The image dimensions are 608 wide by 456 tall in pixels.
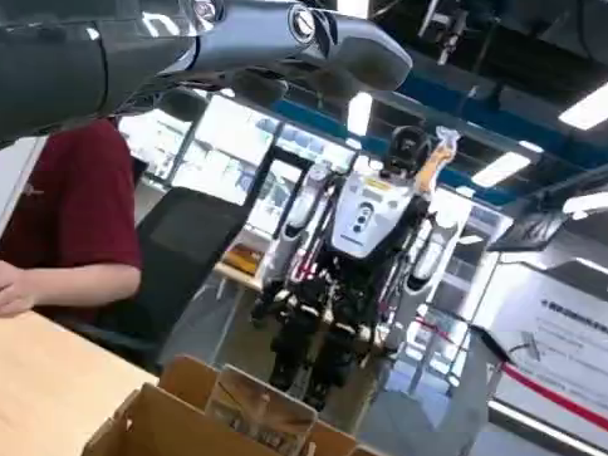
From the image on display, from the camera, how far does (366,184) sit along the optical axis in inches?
68.59

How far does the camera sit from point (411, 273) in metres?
1.756

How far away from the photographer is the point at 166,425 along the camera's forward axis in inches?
10.43

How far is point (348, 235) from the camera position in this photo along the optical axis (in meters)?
1.710

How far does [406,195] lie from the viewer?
170.3cm

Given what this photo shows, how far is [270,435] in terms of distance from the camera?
0.257 m
